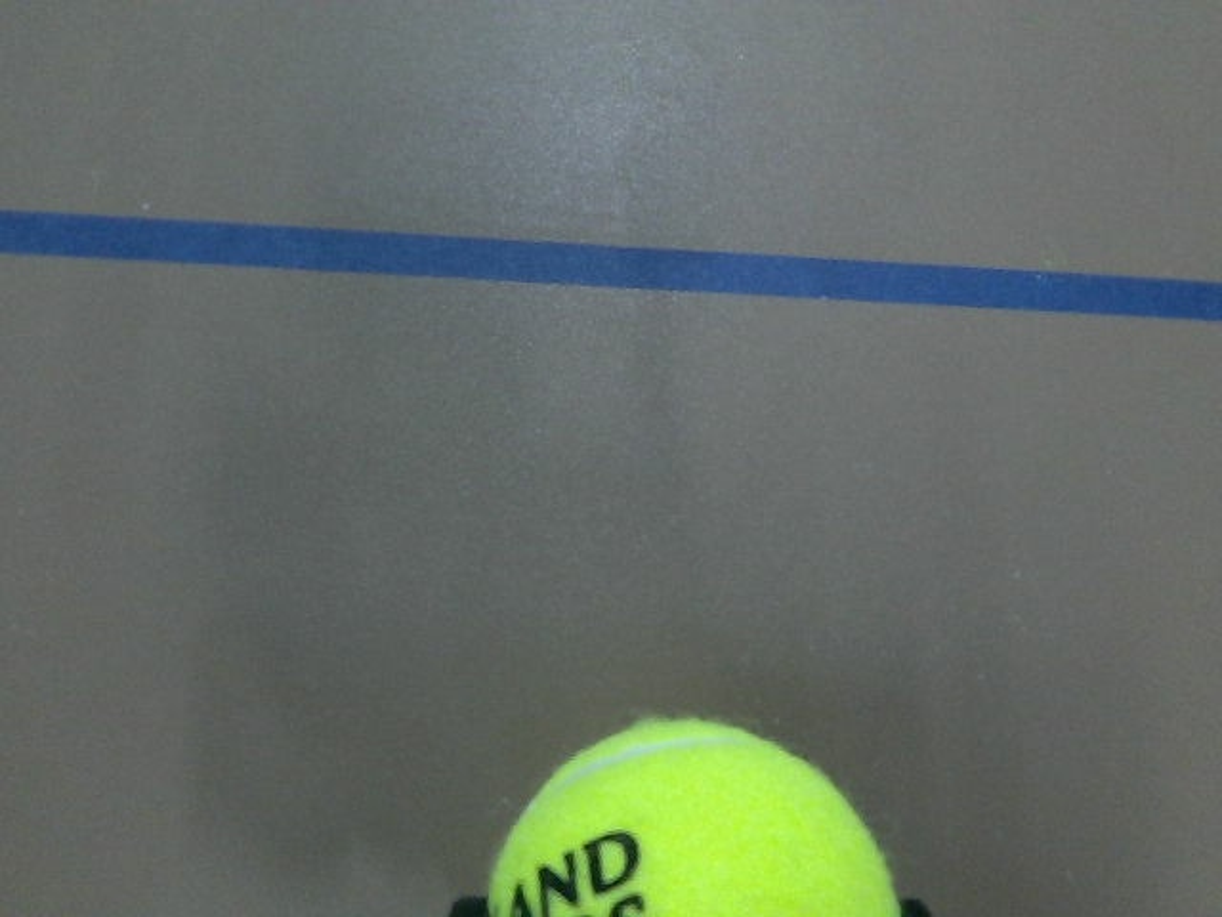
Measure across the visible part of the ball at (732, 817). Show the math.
Actual size ≈ 5.2 cm
Edges: (520, 817), (858, 817)
Size in the image = 858 - 520 = 338 px
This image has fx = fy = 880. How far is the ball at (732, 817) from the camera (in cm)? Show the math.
Distance from the camera = focal length · actual size / size in the image = 880 · 5.2 / 338 = 13.5 cm
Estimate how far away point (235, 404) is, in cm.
19.1
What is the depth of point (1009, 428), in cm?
20.4
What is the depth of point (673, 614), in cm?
18.9
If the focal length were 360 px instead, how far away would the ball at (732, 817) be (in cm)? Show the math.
Distance from the camera = focal length · actual size / size in the image = 360 · 5.2 / 338 = 5.5 cm
